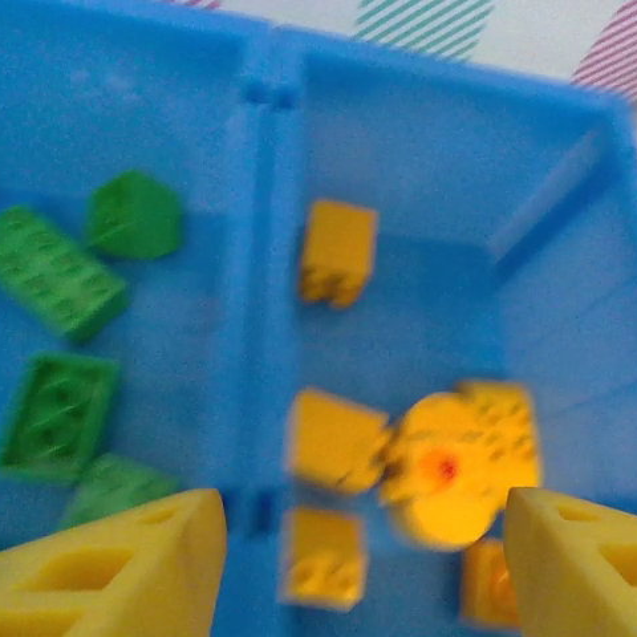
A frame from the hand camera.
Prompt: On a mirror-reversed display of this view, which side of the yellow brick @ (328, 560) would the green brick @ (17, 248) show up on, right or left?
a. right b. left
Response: a

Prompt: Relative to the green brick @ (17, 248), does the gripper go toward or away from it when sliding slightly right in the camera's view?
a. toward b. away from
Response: b

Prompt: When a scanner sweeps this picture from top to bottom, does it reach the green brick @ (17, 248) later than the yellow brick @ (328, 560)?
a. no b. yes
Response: a

